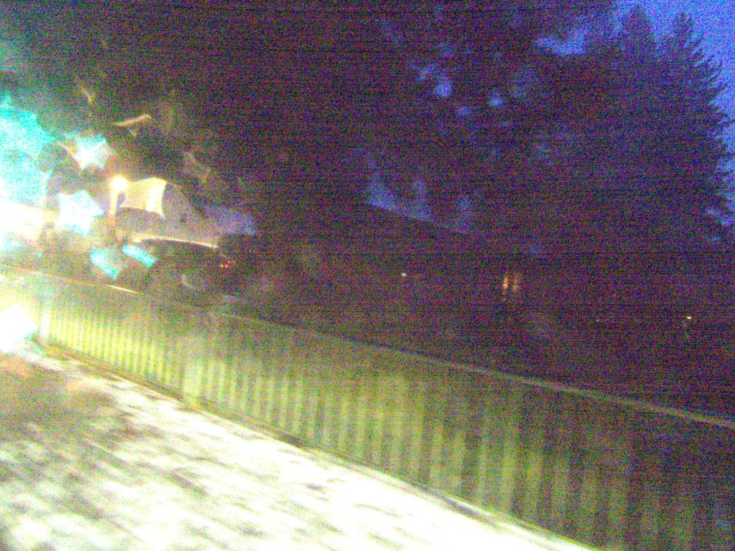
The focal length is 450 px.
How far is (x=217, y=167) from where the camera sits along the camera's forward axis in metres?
12.2

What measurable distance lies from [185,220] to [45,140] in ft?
132

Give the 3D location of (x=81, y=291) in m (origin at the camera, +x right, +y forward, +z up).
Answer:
(-3.78, 6.15, -0.21)

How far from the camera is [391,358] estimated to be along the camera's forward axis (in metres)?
6.44

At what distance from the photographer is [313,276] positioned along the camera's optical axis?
929cm

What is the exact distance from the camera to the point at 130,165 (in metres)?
5.99

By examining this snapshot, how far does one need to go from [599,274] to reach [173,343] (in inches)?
326

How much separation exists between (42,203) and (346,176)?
1997 centimetres

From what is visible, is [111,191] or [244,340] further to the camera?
[244,340]

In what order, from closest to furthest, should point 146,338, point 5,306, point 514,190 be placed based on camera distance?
point 514,190
point 5,306
point 146,338

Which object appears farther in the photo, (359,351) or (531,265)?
(531,265)

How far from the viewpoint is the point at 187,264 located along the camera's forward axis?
29.3 ft

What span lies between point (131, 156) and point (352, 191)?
4.34 m

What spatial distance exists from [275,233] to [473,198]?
11.4 feet

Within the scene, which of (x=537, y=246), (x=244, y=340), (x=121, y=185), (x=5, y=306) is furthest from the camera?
(x=537, y=246)

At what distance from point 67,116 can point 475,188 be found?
19.3 feet

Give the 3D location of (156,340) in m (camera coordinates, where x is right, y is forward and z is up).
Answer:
(-3.71, 8.12, -1.11)

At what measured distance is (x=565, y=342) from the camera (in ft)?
26.6

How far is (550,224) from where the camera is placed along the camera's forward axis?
5249 mm

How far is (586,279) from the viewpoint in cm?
795

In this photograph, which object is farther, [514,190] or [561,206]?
[514,190]

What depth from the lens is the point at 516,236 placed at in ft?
19.3

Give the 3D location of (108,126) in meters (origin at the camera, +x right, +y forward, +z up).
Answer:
(-3.24, 5.86, 1.79)
